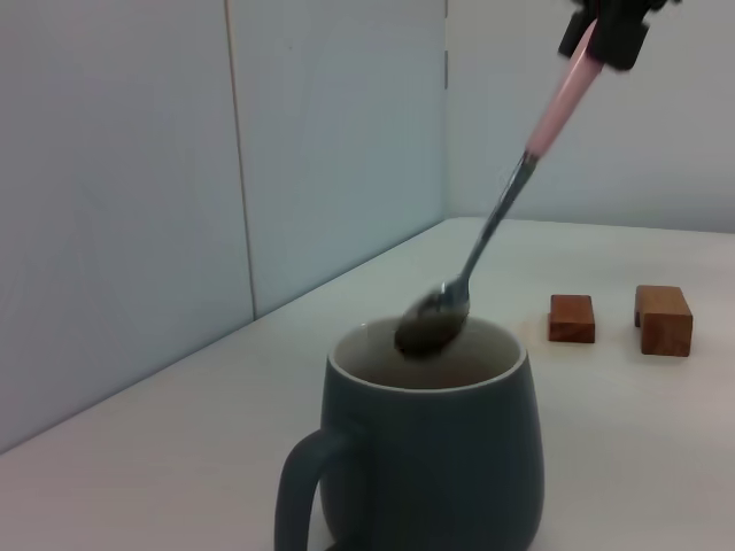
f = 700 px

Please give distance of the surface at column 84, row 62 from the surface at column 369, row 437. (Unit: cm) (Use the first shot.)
28.5
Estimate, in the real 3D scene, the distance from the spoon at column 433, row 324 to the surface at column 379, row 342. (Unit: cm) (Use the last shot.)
2.5
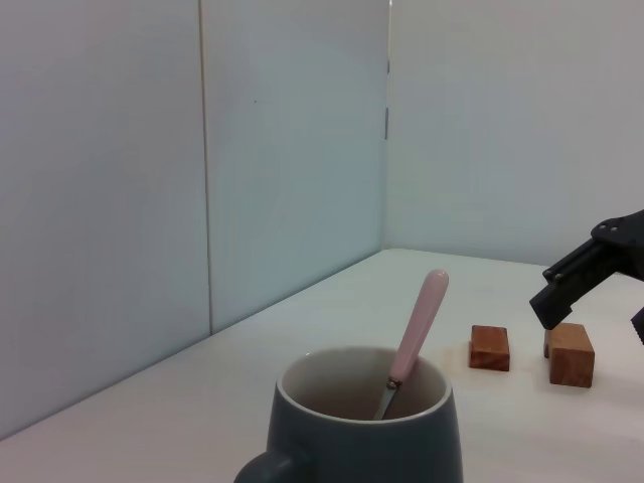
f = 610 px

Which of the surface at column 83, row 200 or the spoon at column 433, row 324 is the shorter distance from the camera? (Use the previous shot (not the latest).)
spoon at column 433, row 324
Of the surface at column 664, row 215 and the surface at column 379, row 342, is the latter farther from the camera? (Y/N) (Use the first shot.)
N
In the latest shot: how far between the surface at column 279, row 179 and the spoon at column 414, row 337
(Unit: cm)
36.1
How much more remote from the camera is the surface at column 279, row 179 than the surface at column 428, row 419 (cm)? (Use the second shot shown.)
38.0
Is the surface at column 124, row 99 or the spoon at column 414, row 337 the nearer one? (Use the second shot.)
spoon at column 414, row 337
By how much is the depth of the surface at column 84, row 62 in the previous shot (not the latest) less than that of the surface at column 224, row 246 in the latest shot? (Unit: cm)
16.2
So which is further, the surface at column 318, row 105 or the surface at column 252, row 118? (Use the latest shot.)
surface at column 318, row 105
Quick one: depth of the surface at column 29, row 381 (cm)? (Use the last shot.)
40.3
